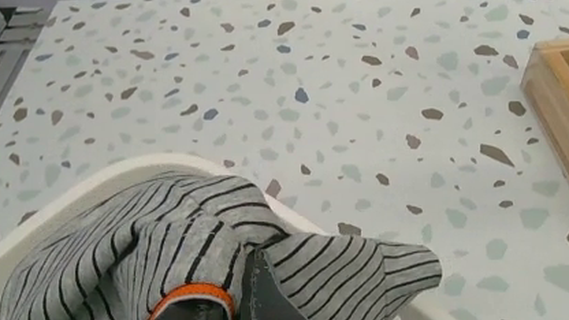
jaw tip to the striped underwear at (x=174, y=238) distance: 0.023 m
